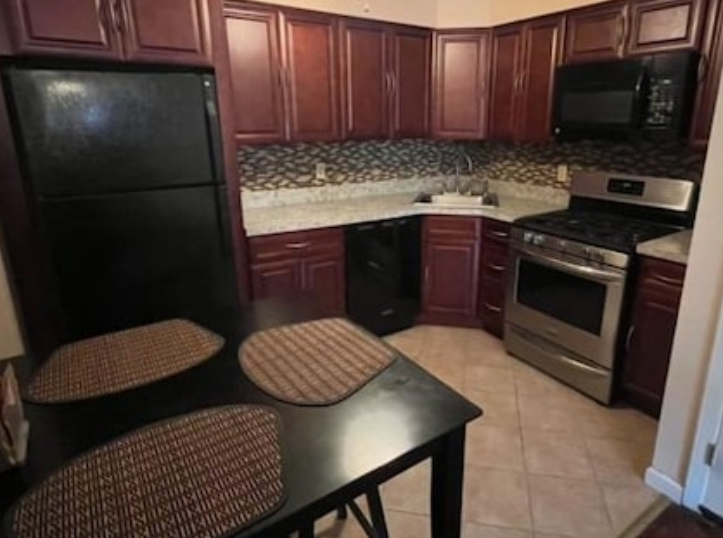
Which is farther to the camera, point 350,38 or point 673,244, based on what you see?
point 350,38

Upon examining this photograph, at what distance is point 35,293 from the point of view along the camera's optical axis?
6.85ft

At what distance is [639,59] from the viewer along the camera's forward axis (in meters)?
2.17

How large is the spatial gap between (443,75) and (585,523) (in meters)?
2.81

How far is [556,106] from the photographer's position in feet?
8.62

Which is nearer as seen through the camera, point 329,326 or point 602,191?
point 329,326

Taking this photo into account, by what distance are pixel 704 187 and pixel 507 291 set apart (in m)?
1.46

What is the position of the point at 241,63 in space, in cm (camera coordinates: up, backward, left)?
(119, -261, 67)

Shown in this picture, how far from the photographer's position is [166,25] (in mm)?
2117

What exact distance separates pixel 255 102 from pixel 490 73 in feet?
5.36

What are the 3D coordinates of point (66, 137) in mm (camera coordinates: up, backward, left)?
(545, -1944, 1188)

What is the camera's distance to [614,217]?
258 cm

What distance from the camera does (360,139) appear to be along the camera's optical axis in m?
3.04

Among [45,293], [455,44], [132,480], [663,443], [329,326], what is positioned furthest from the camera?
[455,44]

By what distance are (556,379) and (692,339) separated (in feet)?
3.72

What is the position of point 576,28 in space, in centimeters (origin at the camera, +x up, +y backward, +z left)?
(141, -247, -127)

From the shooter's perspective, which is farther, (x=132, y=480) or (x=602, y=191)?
(x=602, y=191)

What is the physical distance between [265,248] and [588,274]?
179 centimetres

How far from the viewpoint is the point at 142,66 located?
207 centimetres

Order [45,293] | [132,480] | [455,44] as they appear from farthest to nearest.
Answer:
[455,44] → [45,293] → [132,480]

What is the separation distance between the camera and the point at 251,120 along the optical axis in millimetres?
2696

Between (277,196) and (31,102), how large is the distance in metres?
1.49

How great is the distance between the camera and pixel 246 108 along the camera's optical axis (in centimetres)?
267
